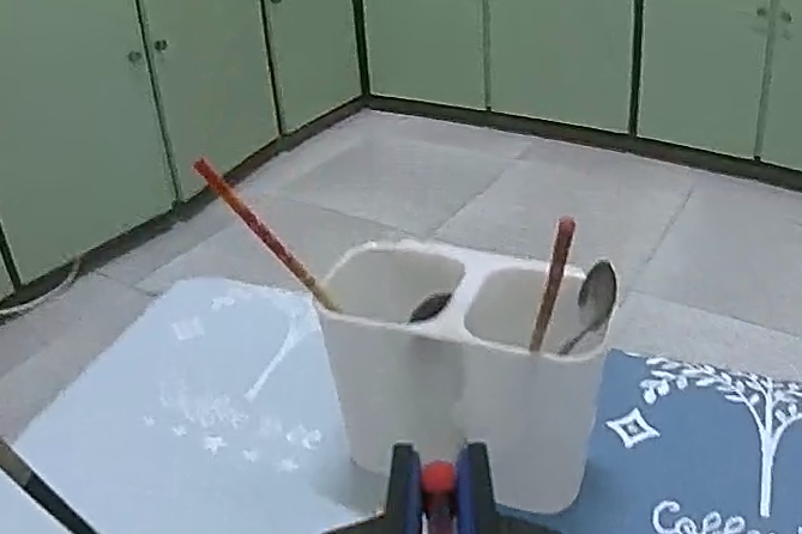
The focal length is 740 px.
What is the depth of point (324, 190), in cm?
194.0
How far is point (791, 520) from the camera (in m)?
0.38
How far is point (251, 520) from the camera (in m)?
0.41
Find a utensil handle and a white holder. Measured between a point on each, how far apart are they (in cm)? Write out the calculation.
Utensil handle: pixel (330, 308), depth ≈ 38.1 cm
White holder: pixel (457, 377), depth ≈ 36.7 cm
Difference across the image ≈ 7.4 cm
Depth difference = 38.1 - 36.7 = 1.4 cm
Straight-line distance = √(difference across the image² + depth difference²) = √(7.4² + 1.4²) = 7.5 cm
